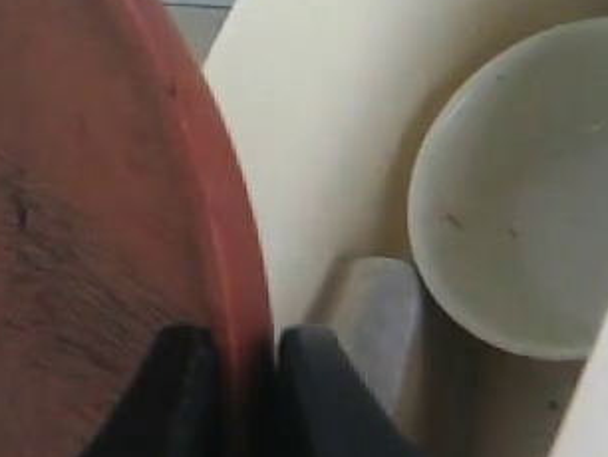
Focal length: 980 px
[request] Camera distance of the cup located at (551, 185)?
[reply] From where the picture was taken, the cup located at (551, 185) is about 41.4 cm away.
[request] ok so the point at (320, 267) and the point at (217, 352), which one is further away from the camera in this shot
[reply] From the camera's viewpoint, the farther of the point at (320, 267) and the point at (217, 352) is the point at (320, 267).
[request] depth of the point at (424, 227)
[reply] Looking through the camera, the point at (424, 227) is about 38.1 cm away.
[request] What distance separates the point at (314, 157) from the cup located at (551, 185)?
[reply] The vector from the point at (314, 157) to the cup located at (551, 185) has a length of 9.9 cm.
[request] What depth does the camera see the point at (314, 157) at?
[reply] The camera is separated from the point at (314, 157) by 40.0 cm.
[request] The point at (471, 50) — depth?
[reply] The range from the camera to the point at (471, 50) is 42.9 cm.
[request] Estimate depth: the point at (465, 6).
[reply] In this image, the depth of the point at (465, 6) is roughly 41.0 cm.
